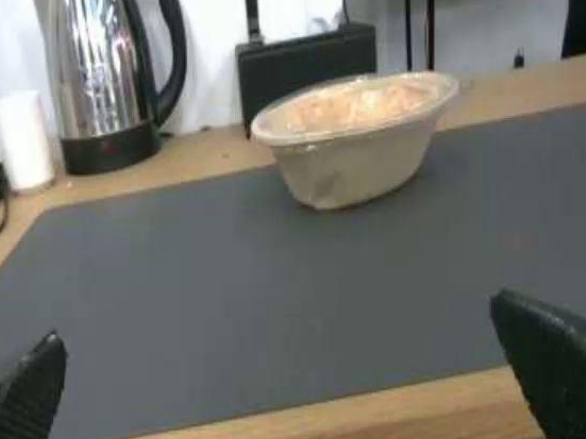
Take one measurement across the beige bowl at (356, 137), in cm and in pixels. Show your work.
Actual size ~ 15.7 cm
Endpoints: (277, 166), (451, 104)
Size in the image = sqrt((451 - 277)**2 + (166 - 104)**2) = 185 px
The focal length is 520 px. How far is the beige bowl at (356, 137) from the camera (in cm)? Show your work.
Depth = focal length * actual size / size in the image = 520 * 15.7 / 185 = 44.1 cm
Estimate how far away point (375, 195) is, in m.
0.481
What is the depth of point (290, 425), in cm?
25.4
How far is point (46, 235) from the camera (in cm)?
55.3
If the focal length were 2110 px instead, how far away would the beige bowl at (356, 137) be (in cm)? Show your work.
Depth = focal length * actual size / size in the image = 2110 * 15.7 / 185 = 179.1 cm
